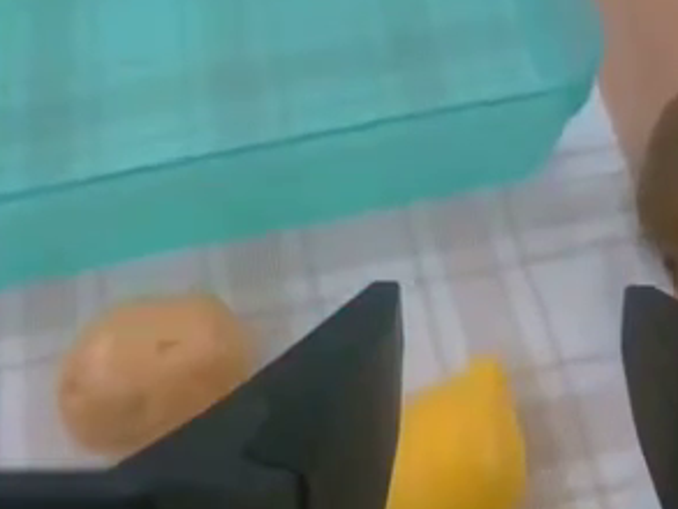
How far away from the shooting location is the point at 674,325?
0.288ft

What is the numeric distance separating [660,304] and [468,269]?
161 mm

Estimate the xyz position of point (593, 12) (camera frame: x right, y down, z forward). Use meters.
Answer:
(0.074, -0.070, 0.206)

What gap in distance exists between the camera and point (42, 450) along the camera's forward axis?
0.853 feet

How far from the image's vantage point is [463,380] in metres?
0.212

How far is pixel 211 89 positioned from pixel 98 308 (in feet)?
0.308

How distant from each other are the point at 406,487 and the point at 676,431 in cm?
12.0

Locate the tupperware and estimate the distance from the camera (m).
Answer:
(174, 42), 0.314 m

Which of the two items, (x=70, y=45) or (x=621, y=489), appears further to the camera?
(x=70, y=45)

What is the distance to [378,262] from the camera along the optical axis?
10.31 inches

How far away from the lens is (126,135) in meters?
0.301

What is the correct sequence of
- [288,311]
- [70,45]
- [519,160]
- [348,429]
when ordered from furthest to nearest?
[70,45] > [288,311] > [519,160] > [348,429]

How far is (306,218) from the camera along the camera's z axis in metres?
0.266

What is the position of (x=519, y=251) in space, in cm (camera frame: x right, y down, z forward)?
(6.3, -0.1, 25.4)

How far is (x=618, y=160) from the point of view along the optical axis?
10.21 inches

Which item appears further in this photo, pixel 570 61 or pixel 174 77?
pixel 174 77

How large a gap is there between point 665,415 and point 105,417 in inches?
6.97

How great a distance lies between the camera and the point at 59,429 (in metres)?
0.262

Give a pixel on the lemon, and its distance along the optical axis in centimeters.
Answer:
(452, 461), 19.9 centimeters
